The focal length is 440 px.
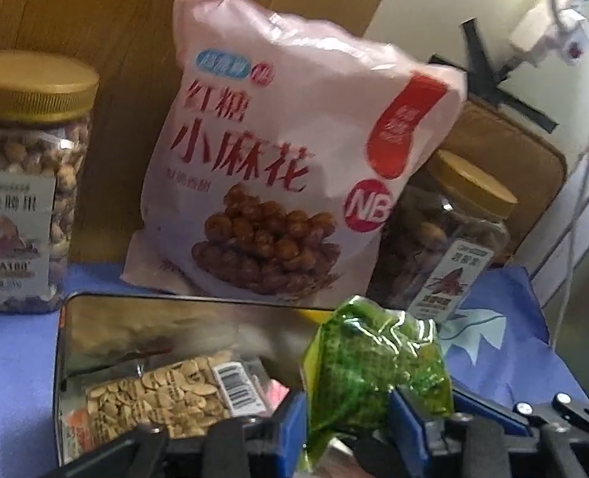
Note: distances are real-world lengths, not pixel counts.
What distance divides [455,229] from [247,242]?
0.180 metres

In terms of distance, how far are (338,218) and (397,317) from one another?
0.546ft

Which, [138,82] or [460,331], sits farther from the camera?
[460,331]

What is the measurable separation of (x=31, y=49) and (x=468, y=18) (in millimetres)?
373

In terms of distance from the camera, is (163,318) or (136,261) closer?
(163,318)

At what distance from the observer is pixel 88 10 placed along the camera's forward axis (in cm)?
25.5

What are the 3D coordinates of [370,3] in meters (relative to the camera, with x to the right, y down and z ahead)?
(0.055, -0.199, 0.326)

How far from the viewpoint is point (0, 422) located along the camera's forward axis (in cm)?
18.5

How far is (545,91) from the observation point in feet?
1.451

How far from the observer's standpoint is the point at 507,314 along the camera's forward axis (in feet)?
1.625

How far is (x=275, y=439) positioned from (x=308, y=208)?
236 millimetres

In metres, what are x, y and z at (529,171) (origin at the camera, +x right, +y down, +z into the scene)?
(0.288, -0.092, 0.489)

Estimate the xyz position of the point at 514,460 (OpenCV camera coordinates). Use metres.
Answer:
(0.047, 0.048, 0.079)

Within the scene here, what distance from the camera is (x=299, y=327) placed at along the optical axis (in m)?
0.250

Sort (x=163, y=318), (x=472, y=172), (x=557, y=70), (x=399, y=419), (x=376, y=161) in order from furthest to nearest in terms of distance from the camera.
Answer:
1. (x=557, y=70)
2. (x=472, y=172)
3. (x=376, y=161)
4. (x=163, y=318)
5. (x=399, y=419)

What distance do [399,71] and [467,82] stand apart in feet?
0.443

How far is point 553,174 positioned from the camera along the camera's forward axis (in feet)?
1.683

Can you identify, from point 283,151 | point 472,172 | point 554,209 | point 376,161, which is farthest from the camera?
point 554,209

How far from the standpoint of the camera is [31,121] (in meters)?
0.210

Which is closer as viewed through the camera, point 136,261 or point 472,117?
point 136,261

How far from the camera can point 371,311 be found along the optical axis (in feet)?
0.552

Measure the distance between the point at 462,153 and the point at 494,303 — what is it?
0.665 feet

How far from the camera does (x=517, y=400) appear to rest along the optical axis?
1.193 ft
